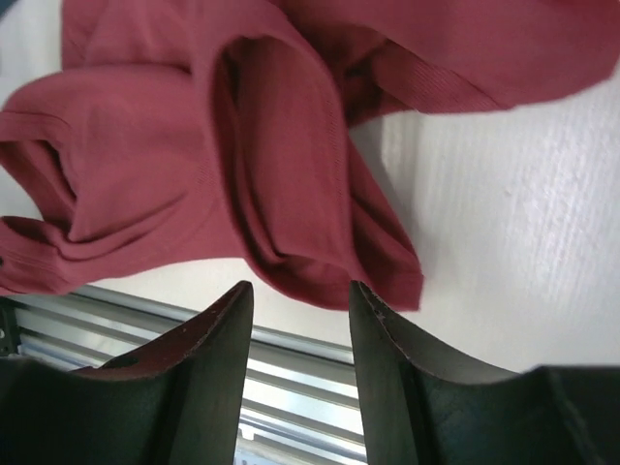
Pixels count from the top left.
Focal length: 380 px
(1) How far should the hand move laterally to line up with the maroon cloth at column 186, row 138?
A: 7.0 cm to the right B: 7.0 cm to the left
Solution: B
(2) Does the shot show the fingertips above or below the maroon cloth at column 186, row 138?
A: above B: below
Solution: B
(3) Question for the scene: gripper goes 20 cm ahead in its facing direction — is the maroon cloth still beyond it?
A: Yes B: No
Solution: B
